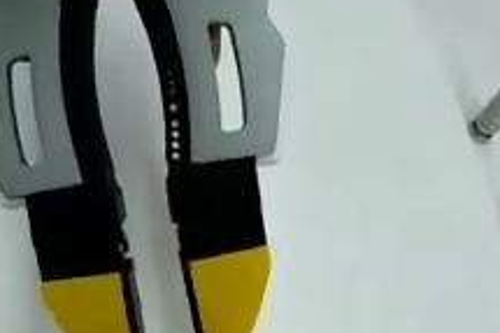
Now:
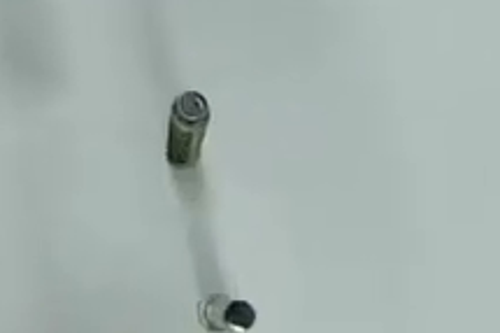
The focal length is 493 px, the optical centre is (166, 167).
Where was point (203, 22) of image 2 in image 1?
[472, 40]
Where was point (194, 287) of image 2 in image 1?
[499, 236]
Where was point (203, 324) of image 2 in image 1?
out of view
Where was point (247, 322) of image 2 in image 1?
out of view
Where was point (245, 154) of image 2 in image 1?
out of view
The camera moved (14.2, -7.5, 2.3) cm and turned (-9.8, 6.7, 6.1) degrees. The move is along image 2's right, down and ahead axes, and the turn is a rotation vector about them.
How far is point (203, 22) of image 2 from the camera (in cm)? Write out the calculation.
In image 1: (472, 40)
Lens distortion: too large to triangulate
Estimated depth ≈ 25.8 cm
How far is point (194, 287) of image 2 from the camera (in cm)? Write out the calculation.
In image 1: (499, 236)
Lens distortion: too large to triangulate
Estimated depth ≈ 21.9 cm
